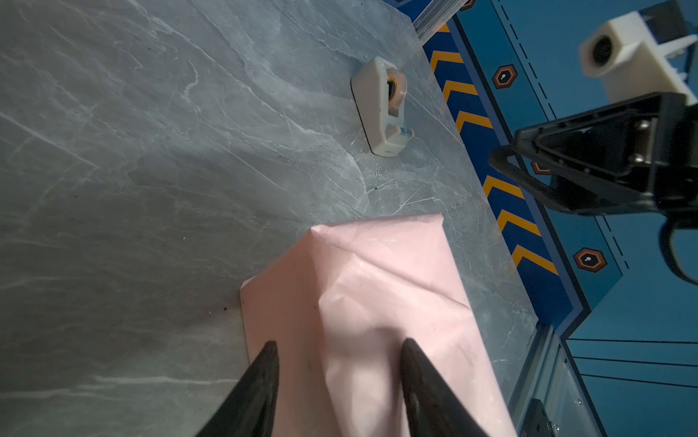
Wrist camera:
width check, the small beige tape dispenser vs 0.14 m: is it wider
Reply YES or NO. NO
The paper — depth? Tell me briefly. Close to 0.091 m.
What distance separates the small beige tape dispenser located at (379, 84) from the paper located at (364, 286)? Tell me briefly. It comes to 0.297 m.
